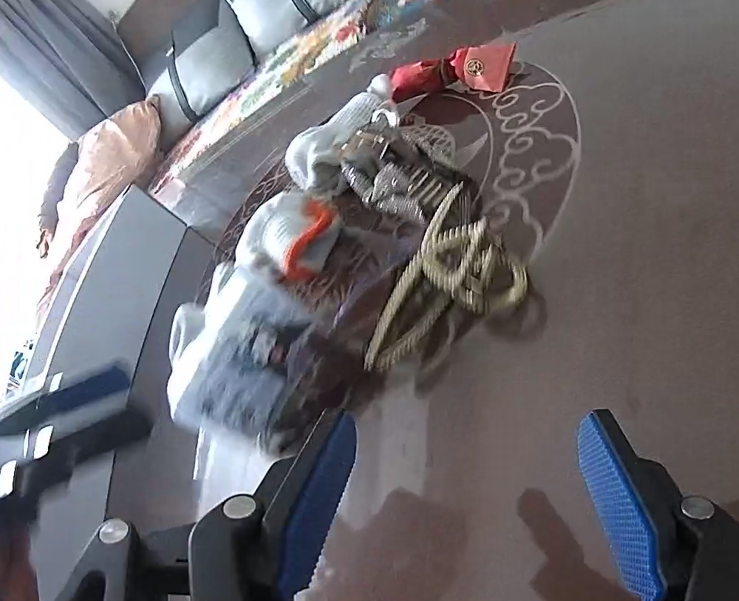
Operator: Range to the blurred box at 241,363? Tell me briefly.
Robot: Approximately 23.7 centimeters.
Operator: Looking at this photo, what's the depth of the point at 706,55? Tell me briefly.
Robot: Approximately 18.3 centimeters.
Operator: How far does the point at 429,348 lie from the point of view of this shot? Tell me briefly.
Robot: 21.2 centimeters or so.
